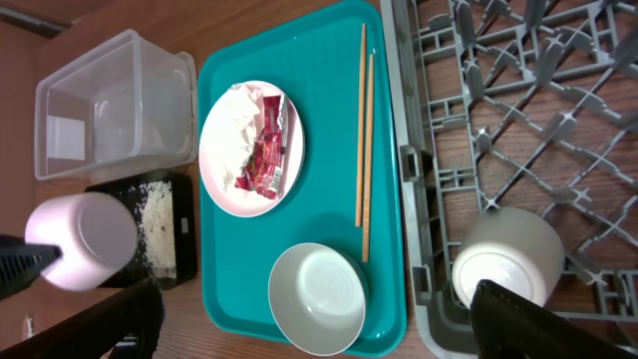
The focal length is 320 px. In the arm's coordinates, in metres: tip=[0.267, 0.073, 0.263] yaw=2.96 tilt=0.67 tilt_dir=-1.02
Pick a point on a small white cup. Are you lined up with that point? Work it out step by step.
Small white cup: at (83, 222)
Going straight down, the gripper lands at: (426, 233)
Offset right in the picture ≈ -0.350 m
Offset up in the picture ≈ -0.002 m
Picture right, in the arm's axes = (cos(yaw), sin(yaw)) = (cos(2.96), sin(2.96)) = (-0.984, 0.181)
Picture up, in the arm's axes = (-sin(yaw), cos(yaw)) = (-0.181, -0.984)
Move = offset right * picture right + offset up * picture up = -0.350 * (-0.984, 0.181) + (-0.002) * (-0.181, -0.984) = (0.345, -0.061) m
Goal = tip + move = (0.267, 0.073) + (0.345, -0.061) = (0.612, 0.012) m
Length of the move = sqrt(0.345^2 + (-0.061)^2) = 0.350 m
Lined up (within 0.02 m)? 0.350 >= 0.02, so no
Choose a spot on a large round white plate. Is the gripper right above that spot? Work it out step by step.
Large round white plate: at (244, 203)
Going straight down, the gripper lands at: (426, 233)
Offset right in the picture ≈ -0.259 m
Offset up in the picture ≈ 0.017 m
Picture right, in the arm's axes = (cos(yaw), sin(yaw)) = (cos(2.96), sin(2.96)) = (-0.984, 0.181)
Picture up, in the arm's axes = (-sin(yaw), cos(yaw)) = (-0.181, -0.984)
Move = offset right * picture right + offset up * picture up = -0.259 * (-0.984, 0.181) + 0.017 * (-0.181, -0.984) = (0.252, -0.064) m
Goal = tip + move = (0.267, 0.073) + (0.252, -0.064) = (0.519, 0.009) m
Length of the move = sqrt(0.252^2 + (-0.064)^2) = 0.260 m
Lined up (within 0.02 m)? 0.260 >= 0.02, so no
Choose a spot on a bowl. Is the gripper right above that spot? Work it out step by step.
Bowl: at (317, 285)
Going straight down, the gripper lands at: (426, 233)
Offset right in the picture ≈ -0.143 m
Offset up in the picture ≈ -0.079 m
Picture right, in the arm's axes = (cos(yaw), sin(yaw)) = (cos(2.96), sin(2.96)) = (-0.984, 0.181)
Picture up, in the arm's axes = (-sin(yaw), cos(yaw)) = (-0.181, -0.984)
Move = offset right * picture right + offset up * picture up = -0.143 * (-0.984, 0.181) + (-0.079) * (-0.181, -0.984) = (0.155, 0.052) m
Goal = tip + move = (0.267, 0.073) + (0.155, 0.052) = (0.422, 0.125) m
Length of the move = sqrt(0.155^2 + 0.052^2) = 0.163 m
Lined up (within 0.02 m)? 0.163 >= 0.02, so no
